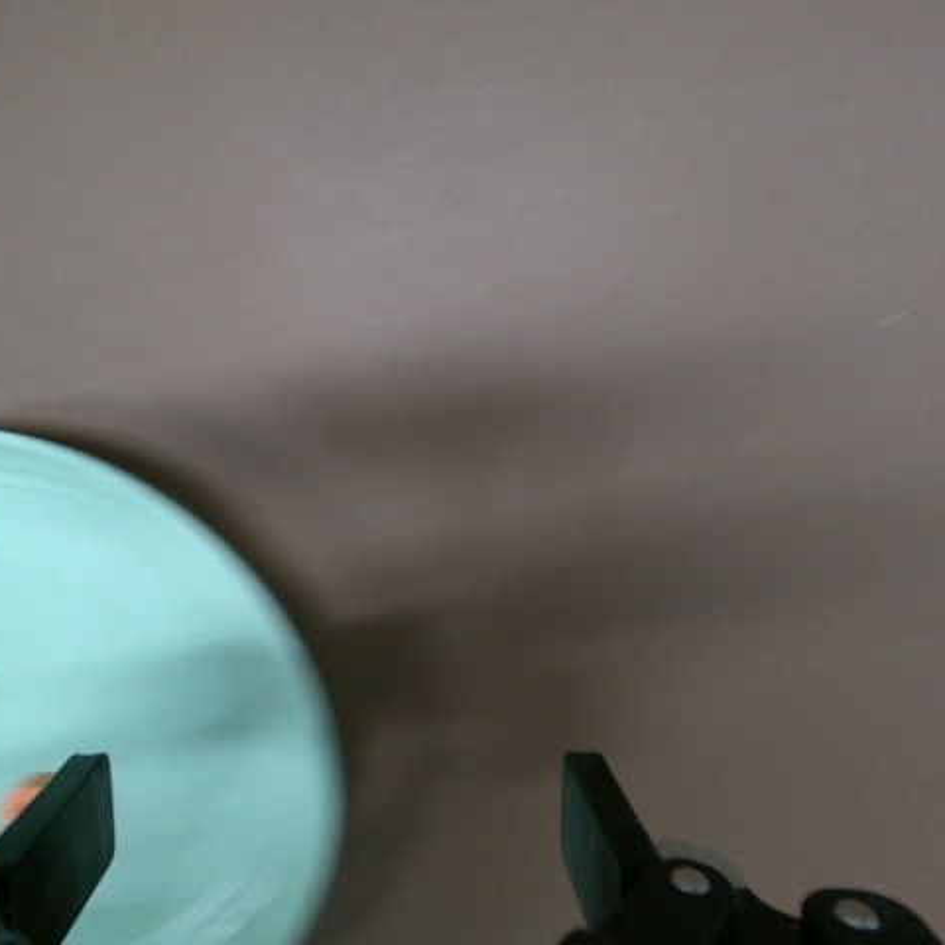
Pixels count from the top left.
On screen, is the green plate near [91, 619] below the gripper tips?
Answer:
No.
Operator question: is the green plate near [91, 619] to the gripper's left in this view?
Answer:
Yes.
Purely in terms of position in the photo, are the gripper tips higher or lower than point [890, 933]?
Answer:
Higher.
